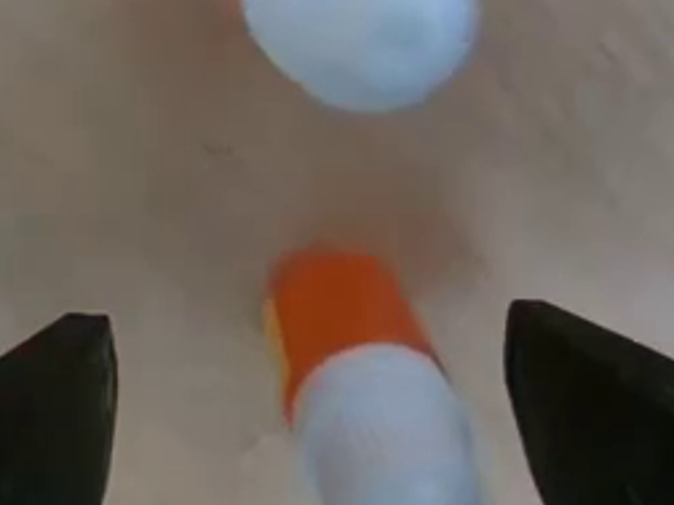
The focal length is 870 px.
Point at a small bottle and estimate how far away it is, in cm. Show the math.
Location: (378, 420)
Endpoints: (303, 458), (461, 405)
Size in pixels = √((461 - 303)² + (458 - 405)²) = 167 px
Actual size ≈ 1.8 cm
Depth = focal length · actual size / size in pixels = 870 · 1.8 / 167 = 9.4 cm
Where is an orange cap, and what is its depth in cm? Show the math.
Location: (338, 305)
Endpoints: (273, 345), (399, 288)
Size in pixels = √((399 - 273)² + (345 - 288)²) = 138 px
Actual size ≈ 1.8 cm
Depth = focal length · actual size / size in pixels = 870 · 1.8 / 138 = 11.3 cm
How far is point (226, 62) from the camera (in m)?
0.107
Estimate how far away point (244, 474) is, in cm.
13.0
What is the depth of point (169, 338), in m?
0.120
